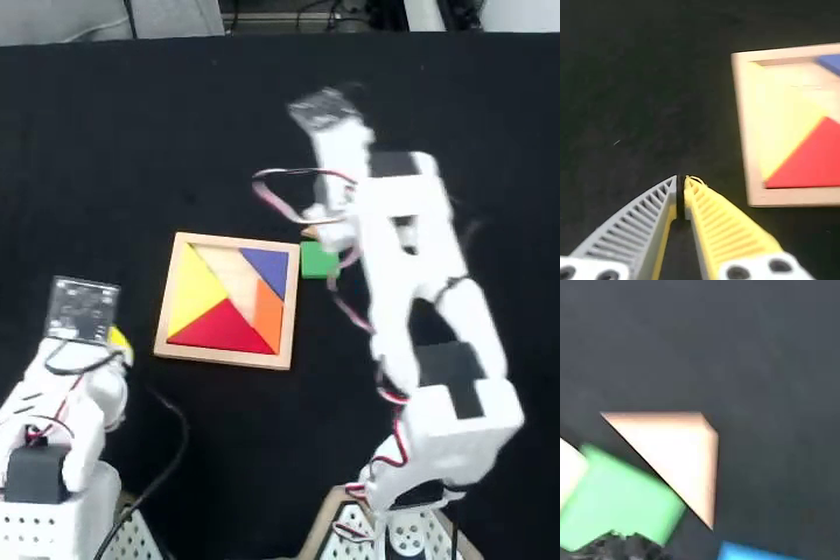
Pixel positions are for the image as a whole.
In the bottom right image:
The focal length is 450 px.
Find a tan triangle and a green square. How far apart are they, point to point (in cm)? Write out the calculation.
Tan triangle: pixel (675, 457), depth ≈ 15.9 cm
Green square: pixel (615, 507), depth ≈ 16.0 cm
Gap across the image ≈ 2.8 cm
Depth gap = 16.0 - 15.9 = 0.1 cm
Total distance = √(gap across the image² + depth gap²) = √(2.8² + 0.1²) = 2.8 cm
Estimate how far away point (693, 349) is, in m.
0.15
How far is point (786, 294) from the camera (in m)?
0.15
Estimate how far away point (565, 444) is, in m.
0.16
